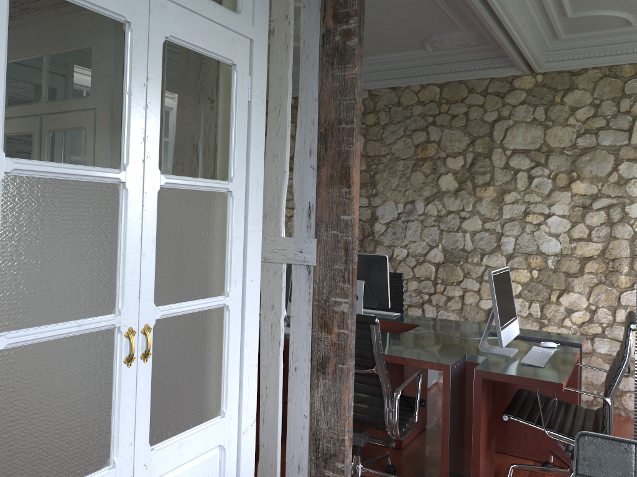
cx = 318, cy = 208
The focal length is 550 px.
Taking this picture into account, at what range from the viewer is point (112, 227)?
1629 mm

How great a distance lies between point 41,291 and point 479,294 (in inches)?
162

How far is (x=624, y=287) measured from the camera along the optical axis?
171 inches

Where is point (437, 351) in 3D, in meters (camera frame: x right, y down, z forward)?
(0.69, 0.83, 3.19)

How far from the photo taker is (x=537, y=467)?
302 cm

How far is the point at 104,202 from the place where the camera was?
160 cm

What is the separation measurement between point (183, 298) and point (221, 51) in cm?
90

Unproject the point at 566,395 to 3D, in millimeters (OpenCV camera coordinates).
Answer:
(1515, 1148, 3365)

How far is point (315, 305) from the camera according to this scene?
7.94 ft

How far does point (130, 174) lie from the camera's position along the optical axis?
167cm

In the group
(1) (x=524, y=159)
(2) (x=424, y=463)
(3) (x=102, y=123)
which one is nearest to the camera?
(3) (x=102, y=123)

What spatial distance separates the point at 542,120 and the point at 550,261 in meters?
1.19

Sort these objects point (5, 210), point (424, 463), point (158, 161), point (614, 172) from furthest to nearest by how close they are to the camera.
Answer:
point (614, 172)
point (424, 463)
point (158, 161)
point (5, 210)

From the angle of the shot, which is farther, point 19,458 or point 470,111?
point 470,111

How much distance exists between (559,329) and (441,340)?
5.39 feet

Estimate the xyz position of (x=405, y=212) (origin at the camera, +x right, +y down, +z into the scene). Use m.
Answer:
(0.83, 0.04, 5.27)

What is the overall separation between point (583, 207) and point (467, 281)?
115cm

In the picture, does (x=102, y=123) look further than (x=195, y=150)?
No

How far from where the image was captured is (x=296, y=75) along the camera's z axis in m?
5.80

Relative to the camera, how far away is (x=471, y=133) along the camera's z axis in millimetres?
4982

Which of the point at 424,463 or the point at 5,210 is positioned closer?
the point at 5,210

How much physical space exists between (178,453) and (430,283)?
360 cm

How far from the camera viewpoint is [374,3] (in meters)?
3.86
